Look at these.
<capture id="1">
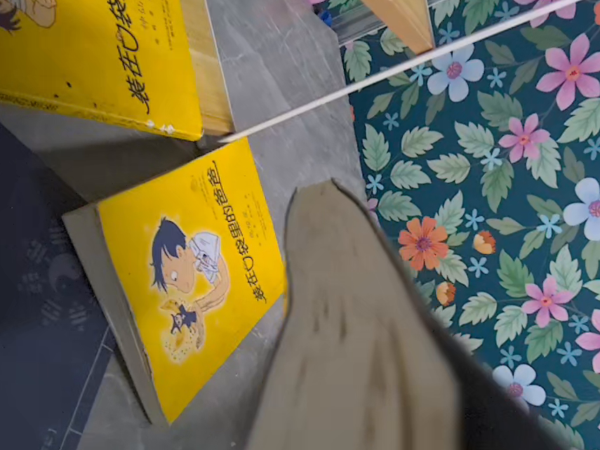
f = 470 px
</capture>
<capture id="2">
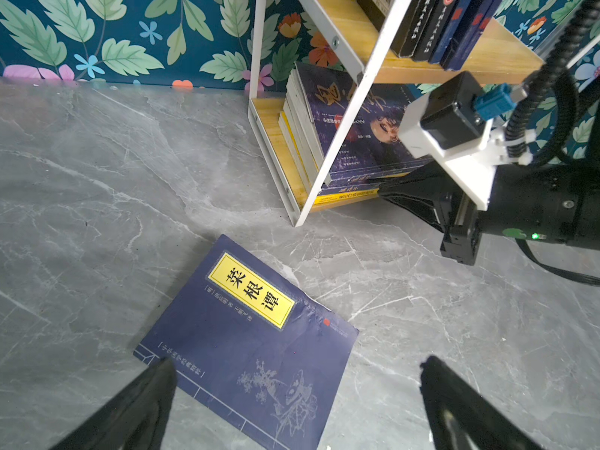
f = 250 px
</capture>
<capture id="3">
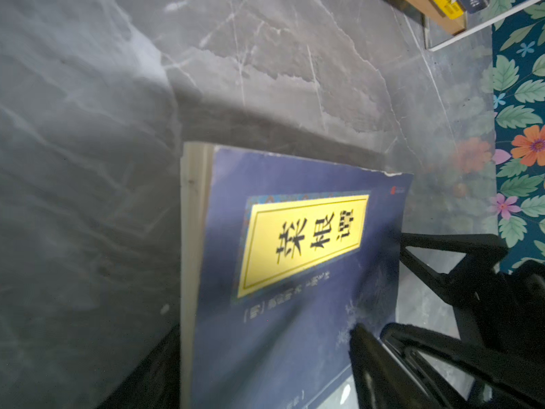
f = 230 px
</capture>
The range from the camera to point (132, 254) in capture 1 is 29 centimetres.
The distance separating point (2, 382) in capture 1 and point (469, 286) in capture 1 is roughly 70 centimetres.
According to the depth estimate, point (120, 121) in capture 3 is 8 centimetres from the camera.
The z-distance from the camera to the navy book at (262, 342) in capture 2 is 25 centimetres.
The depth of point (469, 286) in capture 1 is 78 centimetres.
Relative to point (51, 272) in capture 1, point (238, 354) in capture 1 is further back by 14 centimetres.
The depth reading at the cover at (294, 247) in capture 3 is 9 centimetres.
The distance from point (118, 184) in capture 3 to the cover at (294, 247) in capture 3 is 7 centimetres.
